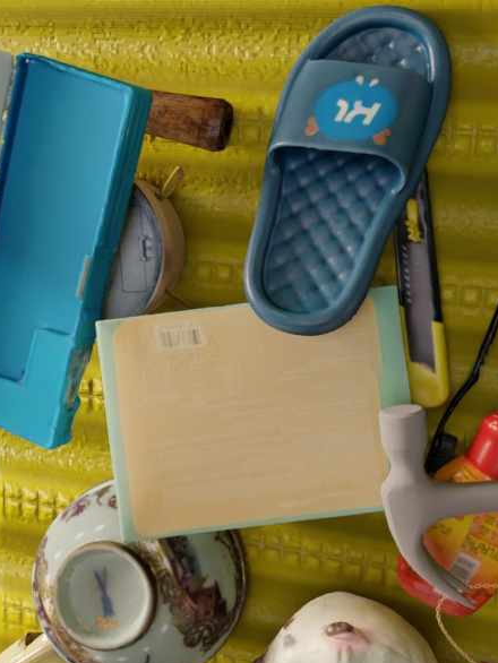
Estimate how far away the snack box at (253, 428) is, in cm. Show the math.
Endpoints: (106, 426), (410, 392)
True span ≈ 19.6 cm
Span in the image = √((410 − 106)² + (426 − 392)²) = 306 px
Focal length ≈ 1040 px
Distance from the camera = focal length × true span ÷ span in the image = 1040 × 19.6 ÷ 306 = 66.6 cm
